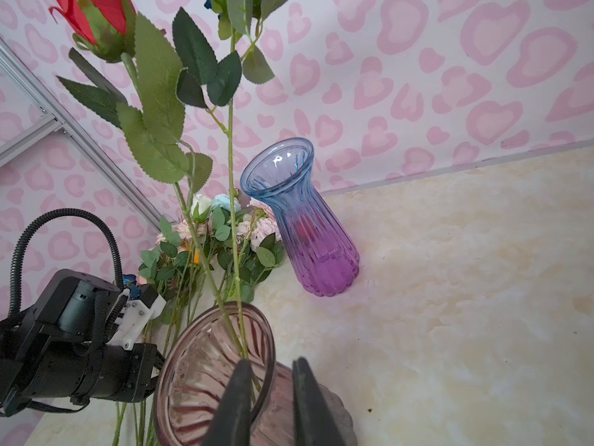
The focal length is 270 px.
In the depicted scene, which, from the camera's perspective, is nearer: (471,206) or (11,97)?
(471,206)

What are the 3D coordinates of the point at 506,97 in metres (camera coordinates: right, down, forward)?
(0.320, -0.182, 0.449)

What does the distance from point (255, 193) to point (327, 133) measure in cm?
30.0

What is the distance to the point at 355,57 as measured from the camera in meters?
0.449

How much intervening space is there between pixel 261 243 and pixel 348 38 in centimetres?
35.3

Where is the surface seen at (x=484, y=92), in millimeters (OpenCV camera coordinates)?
(289, -191, 450)

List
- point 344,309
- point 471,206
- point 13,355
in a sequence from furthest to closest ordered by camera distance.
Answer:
point 471,206 → point 344,309 → point 13,355

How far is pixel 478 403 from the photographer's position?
0.290 m

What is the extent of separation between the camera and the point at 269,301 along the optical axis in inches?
18.70

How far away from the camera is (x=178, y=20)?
18.9 cm

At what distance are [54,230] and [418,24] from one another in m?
0.871

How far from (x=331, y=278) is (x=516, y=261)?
9.03 inches

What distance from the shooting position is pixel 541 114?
45.6 centimetres

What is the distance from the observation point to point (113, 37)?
0.169m

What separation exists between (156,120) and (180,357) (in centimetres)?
16.3

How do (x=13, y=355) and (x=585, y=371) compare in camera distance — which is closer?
(x=13, y=355)

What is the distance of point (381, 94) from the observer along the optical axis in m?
0.479

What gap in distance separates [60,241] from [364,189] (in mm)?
758

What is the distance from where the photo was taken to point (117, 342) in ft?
1.035

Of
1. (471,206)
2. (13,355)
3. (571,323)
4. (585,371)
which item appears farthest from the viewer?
(471,206)

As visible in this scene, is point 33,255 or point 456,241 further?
point 33,255

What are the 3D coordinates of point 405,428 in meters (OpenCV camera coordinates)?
(0.112, 0.202, 0.297)

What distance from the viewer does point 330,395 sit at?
1.024 feet
